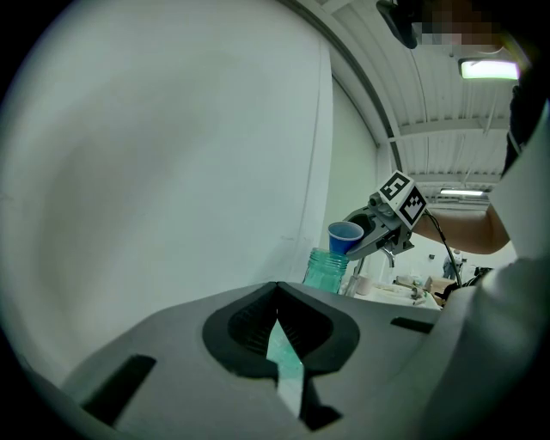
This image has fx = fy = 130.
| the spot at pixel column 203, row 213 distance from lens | 8 inches. |
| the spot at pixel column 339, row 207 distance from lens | 29 inches. |
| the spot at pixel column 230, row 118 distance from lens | 8 inches. |
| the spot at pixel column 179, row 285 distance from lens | 7 inches. |
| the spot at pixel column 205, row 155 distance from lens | 7 inches. |
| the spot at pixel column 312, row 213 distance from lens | 14 inches. |
